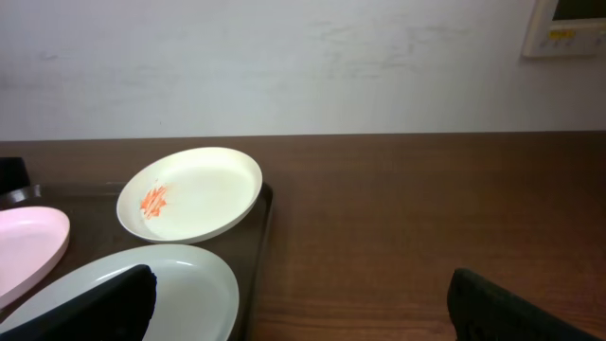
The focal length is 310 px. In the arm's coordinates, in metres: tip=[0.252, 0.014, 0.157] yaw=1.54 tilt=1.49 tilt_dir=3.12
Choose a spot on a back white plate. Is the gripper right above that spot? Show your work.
Back white plate: pixel (190, 193)
Where the gripper would land: below the picture
Error right in the picture ≈ -0.168 m
Error up in the picture ≈ 0.295 m
Picture right, in the arm's axes = (cos(yaw), sin(yaw)) = (cos(1.54), sin(1.54)) = (0.031, 1.000)
Picture up, in the arm's axes = (-sin(yaw), cos(yaw)) = (-1.000, 0.031)
Move = error right × picture right + error up × picture up = -0.168 × (0.031, 1.000) + 0.295 × (-1.000, 0.031) = (-0.300, -0.159) m
Target = tip + move = (0.252, 0.014) + (-0.300, -0.159) = (-0.048, -0.145) m
Length of the move = √((-0.300)² + (-0.159)²) = 0.340 m
Lined up (within 0.02 m)? 0.340 ≥ 0.02, so no
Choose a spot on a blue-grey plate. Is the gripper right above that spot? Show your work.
Blue-grey plate: pixel (190, 294)
Where the gripper would land: below the picture
Error right in the picture ≈ -0.116 m
Error up in the picture ≈ 0.129 m
Picture right, in the arm's axes = (cos(yaw), sin(yaw)) = (cos(1.54), sin(1.54)) = (0.031, 1.000)
Picture up, in the arm's axes = (-sin(yaw), cos(yaw)) = (-1.000, 0.031)
Move = error right × picture right + error up × picture up = -0.116 × (0.031, 1.000) + 0.129 × (-1.000, 0.031) = (-0.133, -0.112) m
Target = tip + move = (0.252, 0.014) + (-0.133, -0.112) = (0.119, -0.098) m
Length of the move = √((-0.133)² + (-0.112)²) = 0.174 m
Lined up (within 0.02 m)? 0.174 ≥ 0.02, so no
